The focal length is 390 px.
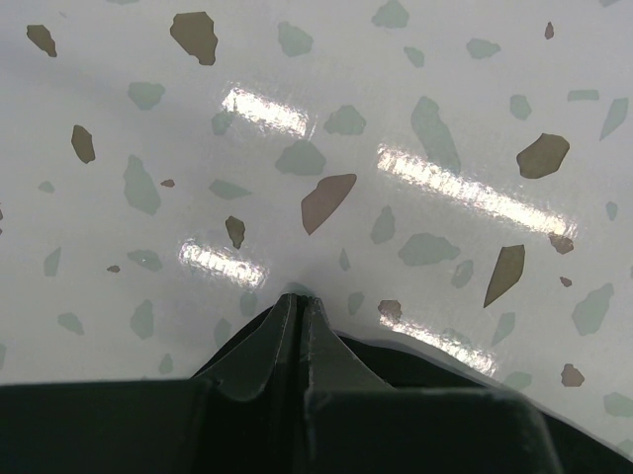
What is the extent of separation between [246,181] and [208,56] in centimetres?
4.6

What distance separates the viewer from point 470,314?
150mm

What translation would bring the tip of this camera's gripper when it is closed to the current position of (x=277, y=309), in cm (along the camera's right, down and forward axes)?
(-0.7, -0.2, -2.3)

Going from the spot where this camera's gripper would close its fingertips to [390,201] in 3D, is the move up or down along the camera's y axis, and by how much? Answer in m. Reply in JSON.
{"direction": "up", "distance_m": 0.039}

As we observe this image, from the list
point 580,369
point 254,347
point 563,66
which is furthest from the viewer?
point 580,369

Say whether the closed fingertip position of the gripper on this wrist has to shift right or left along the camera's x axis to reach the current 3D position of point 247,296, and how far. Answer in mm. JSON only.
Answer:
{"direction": "left", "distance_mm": 22}

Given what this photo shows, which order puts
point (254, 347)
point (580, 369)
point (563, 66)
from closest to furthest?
point (254, 347) < point (563, 66) < point (580, 369)

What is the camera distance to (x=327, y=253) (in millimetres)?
148

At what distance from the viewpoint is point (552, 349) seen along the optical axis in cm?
15.2

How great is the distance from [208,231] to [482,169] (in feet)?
0.34

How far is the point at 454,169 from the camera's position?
14.0cm

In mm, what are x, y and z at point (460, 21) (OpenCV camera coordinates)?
(47, -75, 130)

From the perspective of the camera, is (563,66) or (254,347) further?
(563,66)

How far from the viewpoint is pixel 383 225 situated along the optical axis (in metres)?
0.14

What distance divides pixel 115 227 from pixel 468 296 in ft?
0.46

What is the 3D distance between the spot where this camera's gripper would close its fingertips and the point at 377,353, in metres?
0.04

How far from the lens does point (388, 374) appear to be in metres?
0.16

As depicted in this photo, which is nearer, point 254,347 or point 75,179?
point 254,347

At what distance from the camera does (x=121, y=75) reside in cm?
13.8

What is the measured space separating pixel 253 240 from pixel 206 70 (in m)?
0.06

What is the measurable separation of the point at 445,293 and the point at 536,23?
0.327ft

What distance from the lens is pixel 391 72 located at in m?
0.13

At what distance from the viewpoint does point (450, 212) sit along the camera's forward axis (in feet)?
0.47

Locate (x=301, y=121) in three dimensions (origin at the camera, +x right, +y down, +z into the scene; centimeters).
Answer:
(-0.8, -4.3, 13.9)

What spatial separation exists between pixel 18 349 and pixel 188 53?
0.14 metres

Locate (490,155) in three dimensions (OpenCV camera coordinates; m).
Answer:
(0.060, -0.031, 0.138)
